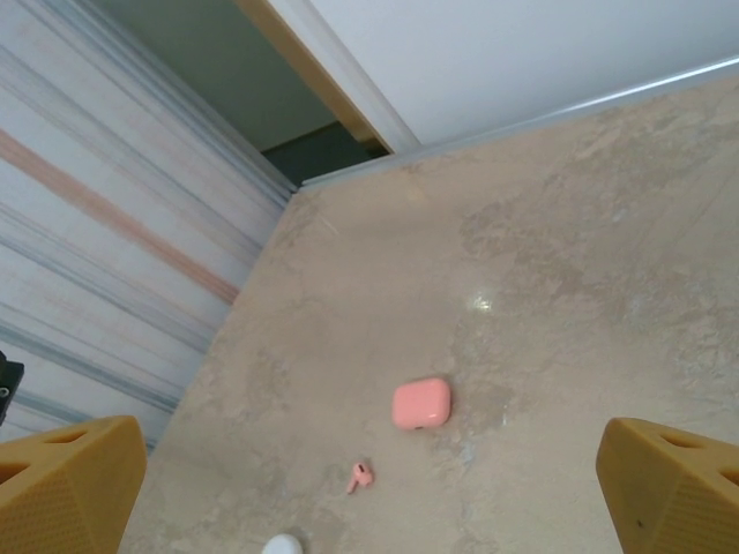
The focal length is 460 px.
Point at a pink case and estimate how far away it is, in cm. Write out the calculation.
Location: (422, 403)
Endpoints: (422, 380), (422, 427)
Size in pixels = 427 − 380 = 47 px
Actual size ≈ 4.3 cm
Distance from the camera = focal length × actual size / size in pixels = 460 × 4.3 / 47 = 42.1 cm
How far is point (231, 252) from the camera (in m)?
0.90
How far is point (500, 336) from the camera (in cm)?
43.0
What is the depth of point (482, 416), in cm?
39.6
